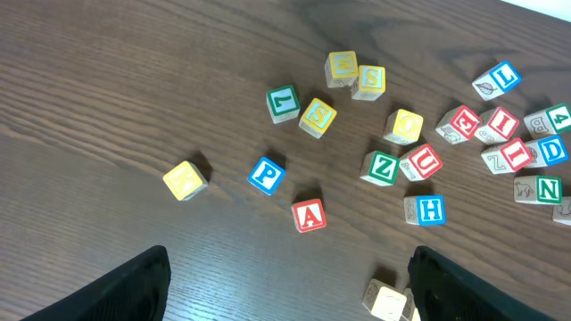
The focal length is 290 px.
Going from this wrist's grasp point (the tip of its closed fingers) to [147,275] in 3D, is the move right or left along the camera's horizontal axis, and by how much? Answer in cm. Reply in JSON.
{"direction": "left", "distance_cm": 4.0}

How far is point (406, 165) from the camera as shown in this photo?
327 millimetres

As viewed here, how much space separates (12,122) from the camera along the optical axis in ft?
1.057

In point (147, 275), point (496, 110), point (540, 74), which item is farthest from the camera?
point (540, 74)

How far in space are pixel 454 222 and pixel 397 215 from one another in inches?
2.74

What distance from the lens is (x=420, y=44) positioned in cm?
36.7

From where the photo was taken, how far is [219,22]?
35.4cm

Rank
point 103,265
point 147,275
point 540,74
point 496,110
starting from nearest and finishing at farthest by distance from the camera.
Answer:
point 147,275 → point 103,265 → point 496,110 → point 540,74

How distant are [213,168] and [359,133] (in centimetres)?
17.5

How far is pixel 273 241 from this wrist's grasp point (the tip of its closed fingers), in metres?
0.235

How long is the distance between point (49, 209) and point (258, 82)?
0.886 ft

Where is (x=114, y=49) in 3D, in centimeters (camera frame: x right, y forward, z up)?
(-20.6, 34.1, 13.2)

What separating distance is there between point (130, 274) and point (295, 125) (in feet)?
0.919

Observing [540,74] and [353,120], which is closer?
[353,120]

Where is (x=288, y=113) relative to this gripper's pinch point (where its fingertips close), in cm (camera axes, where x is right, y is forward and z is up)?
(0.2, 22.0, 8.5)

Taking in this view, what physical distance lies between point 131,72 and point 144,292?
32.5 cm

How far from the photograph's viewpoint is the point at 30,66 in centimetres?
33.2

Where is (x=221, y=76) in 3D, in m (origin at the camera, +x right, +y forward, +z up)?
(-0.079, 0.345, 0.101)

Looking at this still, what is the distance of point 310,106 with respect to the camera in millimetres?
315

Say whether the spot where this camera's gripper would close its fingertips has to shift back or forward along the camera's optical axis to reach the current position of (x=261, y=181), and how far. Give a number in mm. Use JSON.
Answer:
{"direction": "forward", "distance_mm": 205}

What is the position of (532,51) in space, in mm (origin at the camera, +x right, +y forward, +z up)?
(321, 376, 144)

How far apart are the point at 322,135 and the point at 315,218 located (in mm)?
100

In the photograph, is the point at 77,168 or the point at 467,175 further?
the point at 467,175

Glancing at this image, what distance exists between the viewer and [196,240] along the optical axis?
31.8cm

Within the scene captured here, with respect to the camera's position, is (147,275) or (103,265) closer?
(147,275)

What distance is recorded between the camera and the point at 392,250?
0.330 metres

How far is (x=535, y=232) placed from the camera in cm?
34.4
